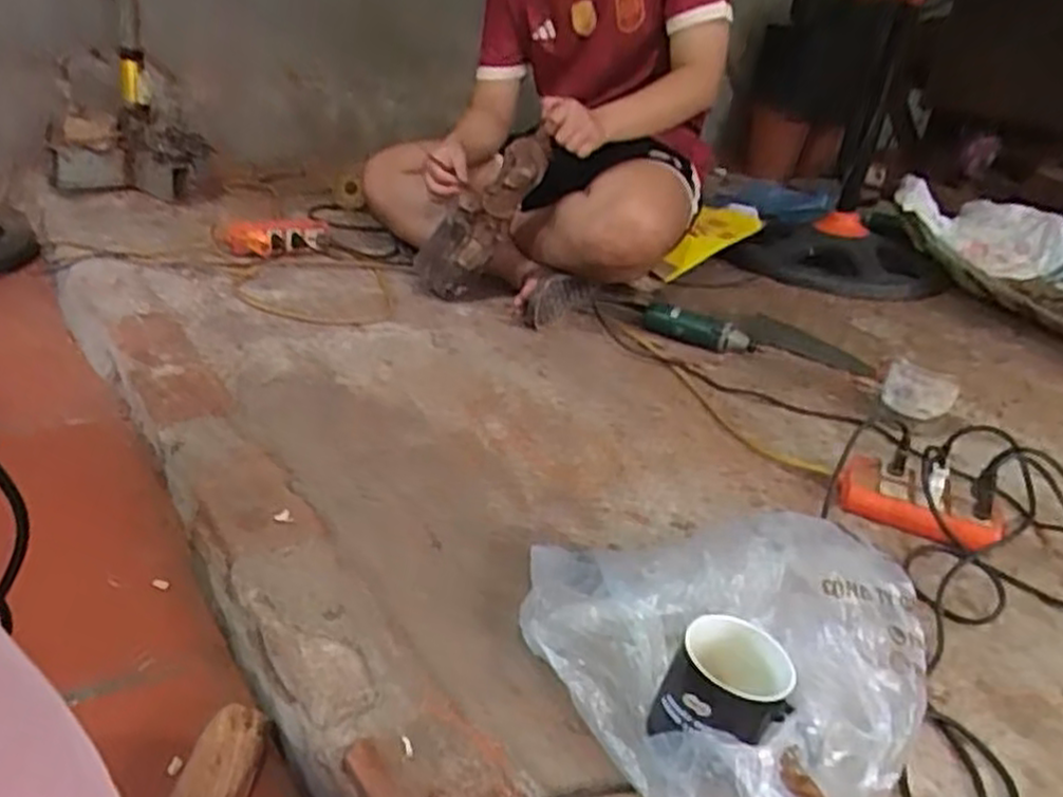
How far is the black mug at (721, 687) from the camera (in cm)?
59.5
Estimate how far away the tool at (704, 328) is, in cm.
140.7
